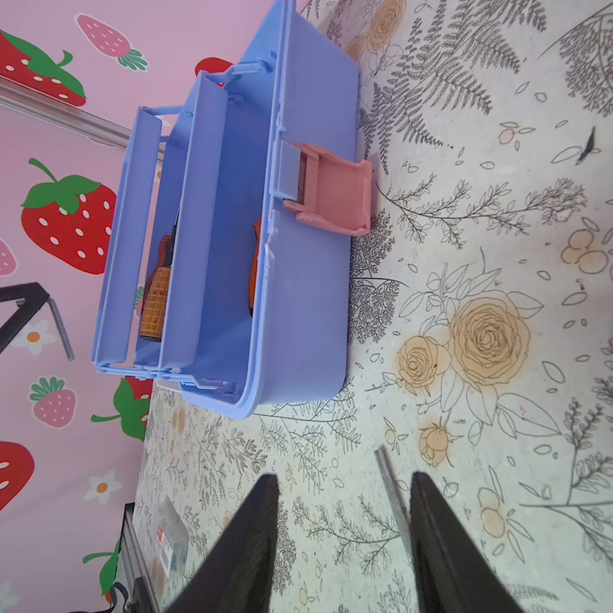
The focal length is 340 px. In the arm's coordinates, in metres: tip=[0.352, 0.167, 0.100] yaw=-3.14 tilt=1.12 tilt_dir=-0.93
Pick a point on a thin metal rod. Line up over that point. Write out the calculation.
Thin metal rod: at (396, 500)
Where the gripper would land: (499, 470)
Error right in the image ≈ -0.059 m
Error up in the image ≈ -0.018 m
Image right, in the arm's axes = (cos(yaw), sin(yaw)) = (cos(-3.14), sin(-3.14)) = (-1.000, -0.002)
Image up, in the arm's axes = (-sin(yaw), cos(yaw)) = (0.002, -1.000)
Move = error right · image right + error up · image up = -0.059 · (-1.000, -0.002) + (-0.018) · (0.002, -1.000) = (0.059, 0.018) m
Goal = tip + move = (0.352, 0.167) + (0.059, 0.018) = (0.411, 0.185) m
Length of the move = √(0.059² + 0.018²) = 0.062 m
Lined up to begin with (within 0.02 m)? 0.062 ≥ 0.02, so no
